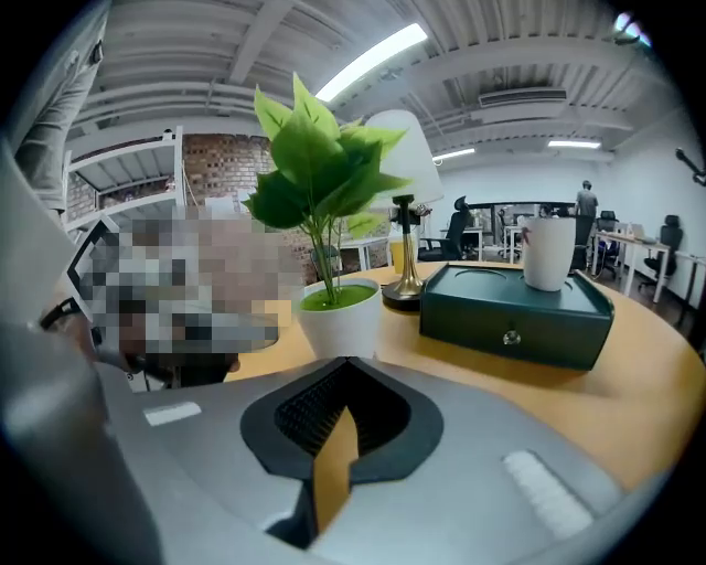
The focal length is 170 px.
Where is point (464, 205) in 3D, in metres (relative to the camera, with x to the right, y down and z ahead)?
(1.479, -0.918, 1.821)

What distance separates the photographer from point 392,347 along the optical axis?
0.752 feet

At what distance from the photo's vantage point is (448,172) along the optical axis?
3948 millimetres

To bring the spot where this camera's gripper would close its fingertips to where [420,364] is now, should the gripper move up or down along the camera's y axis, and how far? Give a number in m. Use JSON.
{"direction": "down", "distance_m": 0.054}

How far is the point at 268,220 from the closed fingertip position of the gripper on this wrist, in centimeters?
14.4

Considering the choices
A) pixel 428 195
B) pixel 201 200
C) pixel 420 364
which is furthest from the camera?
pixel 201 200

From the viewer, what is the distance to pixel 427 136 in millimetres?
2632

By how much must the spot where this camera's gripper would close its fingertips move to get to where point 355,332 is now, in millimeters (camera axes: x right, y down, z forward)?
(14, 3, 61)

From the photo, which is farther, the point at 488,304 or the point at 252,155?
the point at 252,155

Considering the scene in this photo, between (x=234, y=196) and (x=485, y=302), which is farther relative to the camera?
(x=234, y=196)

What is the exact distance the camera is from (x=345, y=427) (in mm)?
125

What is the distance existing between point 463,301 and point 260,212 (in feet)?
0.82

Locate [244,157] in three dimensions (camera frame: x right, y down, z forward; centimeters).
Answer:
(-128.4, -147.4, 161.2)

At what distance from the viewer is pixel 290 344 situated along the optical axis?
26.9cm

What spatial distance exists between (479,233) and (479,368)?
3347mm

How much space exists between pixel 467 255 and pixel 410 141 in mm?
4303

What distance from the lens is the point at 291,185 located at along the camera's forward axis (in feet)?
0.48

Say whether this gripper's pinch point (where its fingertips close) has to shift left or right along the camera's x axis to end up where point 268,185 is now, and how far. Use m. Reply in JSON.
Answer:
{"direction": "left", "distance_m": 0.075}

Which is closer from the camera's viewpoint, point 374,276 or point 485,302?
point 485,302

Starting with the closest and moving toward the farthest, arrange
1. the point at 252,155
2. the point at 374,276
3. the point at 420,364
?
1. the point at 420,364
2. the point at 374,276
3. the point at 252,155

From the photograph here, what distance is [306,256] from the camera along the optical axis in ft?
7.96

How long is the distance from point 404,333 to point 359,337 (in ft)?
0.38

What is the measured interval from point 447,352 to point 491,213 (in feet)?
18.57

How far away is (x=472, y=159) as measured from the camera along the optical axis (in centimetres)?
335.2

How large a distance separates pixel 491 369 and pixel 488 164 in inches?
219.86

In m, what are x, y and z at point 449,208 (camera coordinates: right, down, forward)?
(2.861, -1.987, 4.221)

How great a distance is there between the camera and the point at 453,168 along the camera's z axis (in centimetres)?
381.4
